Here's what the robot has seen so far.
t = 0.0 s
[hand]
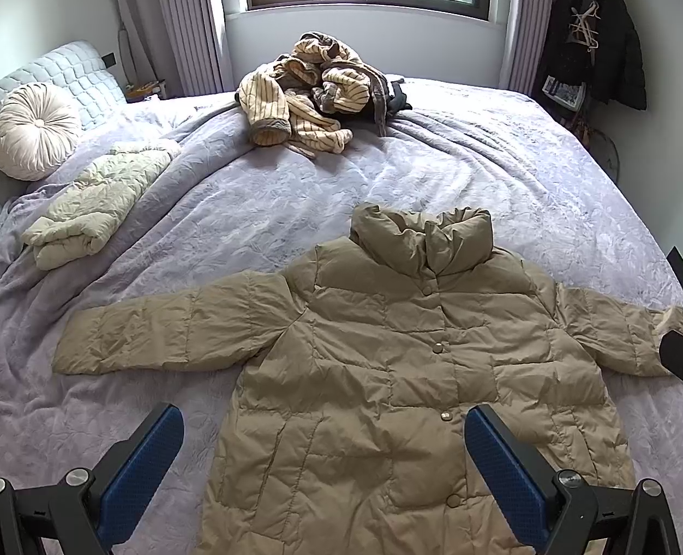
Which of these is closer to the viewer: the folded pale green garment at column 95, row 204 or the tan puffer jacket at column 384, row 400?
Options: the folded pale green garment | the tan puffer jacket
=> the tan puffer jacket
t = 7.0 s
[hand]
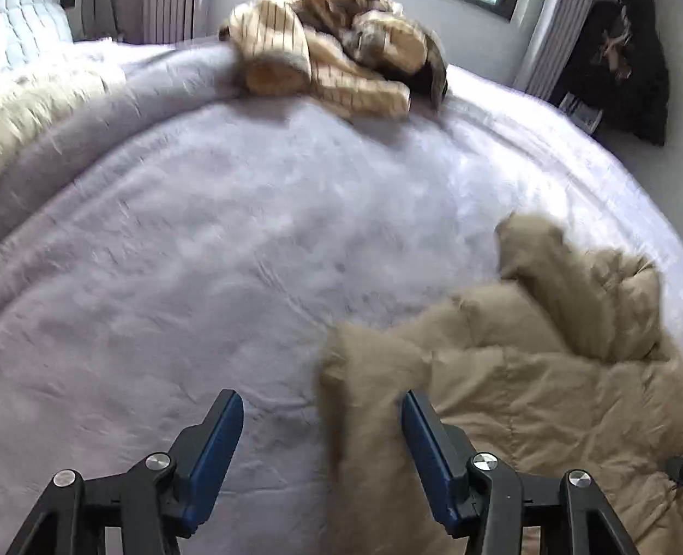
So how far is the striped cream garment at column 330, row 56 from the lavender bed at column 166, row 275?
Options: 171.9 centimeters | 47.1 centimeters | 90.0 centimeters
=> 47.1 centimeters
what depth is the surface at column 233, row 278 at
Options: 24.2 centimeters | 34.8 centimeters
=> 24.2 centimeters
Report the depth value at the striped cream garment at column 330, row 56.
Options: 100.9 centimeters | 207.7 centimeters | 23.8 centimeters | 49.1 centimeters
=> 49.1 centimeters
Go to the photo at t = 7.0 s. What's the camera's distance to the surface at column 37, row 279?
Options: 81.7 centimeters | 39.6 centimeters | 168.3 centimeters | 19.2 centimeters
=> 19.2 centimeters
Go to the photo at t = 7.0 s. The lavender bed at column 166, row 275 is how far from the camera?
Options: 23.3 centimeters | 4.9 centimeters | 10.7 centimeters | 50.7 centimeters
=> 23.3 centimeters
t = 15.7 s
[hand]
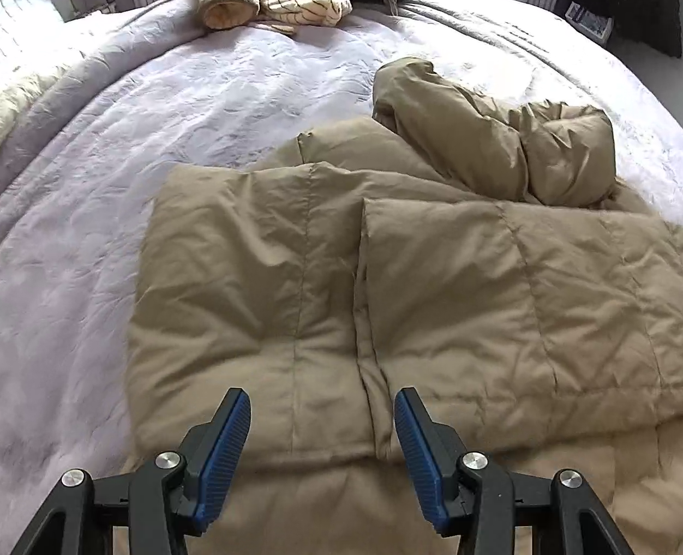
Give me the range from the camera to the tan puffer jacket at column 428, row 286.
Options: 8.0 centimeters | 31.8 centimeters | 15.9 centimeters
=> 15.9 centimeters
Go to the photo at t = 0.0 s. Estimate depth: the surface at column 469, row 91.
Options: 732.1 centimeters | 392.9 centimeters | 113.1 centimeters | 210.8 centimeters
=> 113.1 centimeters
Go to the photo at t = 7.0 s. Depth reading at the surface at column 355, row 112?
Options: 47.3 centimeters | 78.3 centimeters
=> 47.3 centimeters
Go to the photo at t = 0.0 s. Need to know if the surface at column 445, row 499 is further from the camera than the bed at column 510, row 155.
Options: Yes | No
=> No
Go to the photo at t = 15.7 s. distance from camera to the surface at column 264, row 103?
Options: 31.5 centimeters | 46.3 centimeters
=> 31.5 centimeters
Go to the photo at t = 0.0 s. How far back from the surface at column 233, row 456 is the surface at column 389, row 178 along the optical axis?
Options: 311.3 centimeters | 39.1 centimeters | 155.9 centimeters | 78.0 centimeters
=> 39.1 centimeters
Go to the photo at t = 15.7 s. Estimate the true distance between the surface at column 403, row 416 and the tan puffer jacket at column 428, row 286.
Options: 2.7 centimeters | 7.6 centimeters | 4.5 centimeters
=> 7.6 centimeters
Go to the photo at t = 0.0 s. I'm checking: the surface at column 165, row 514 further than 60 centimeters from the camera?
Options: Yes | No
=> No
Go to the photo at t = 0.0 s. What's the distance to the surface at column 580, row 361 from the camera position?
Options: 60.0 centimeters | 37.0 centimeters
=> 37.0 centimeters
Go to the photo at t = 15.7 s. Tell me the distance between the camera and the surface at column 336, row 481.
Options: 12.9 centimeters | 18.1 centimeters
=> 12.9 centimeters
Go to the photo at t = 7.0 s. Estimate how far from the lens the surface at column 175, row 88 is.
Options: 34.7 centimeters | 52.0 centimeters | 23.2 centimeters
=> 34.7 centimeters
